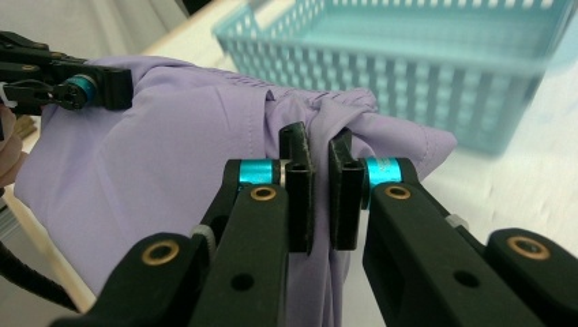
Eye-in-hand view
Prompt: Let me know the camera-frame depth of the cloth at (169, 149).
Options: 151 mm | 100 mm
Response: 151 mm

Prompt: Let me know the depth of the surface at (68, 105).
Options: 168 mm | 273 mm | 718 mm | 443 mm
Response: 168 mm

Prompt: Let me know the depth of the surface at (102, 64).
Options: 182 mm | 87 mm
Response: 182 mm

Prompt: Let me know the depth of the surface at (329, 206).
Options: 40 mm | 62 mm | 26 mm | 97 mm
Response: 97 mm

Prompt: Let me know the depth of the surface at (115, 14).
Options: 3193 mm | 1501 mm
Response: 1501 mm

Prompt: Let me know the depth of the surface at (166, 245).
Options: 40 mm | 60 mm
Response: 60 mm

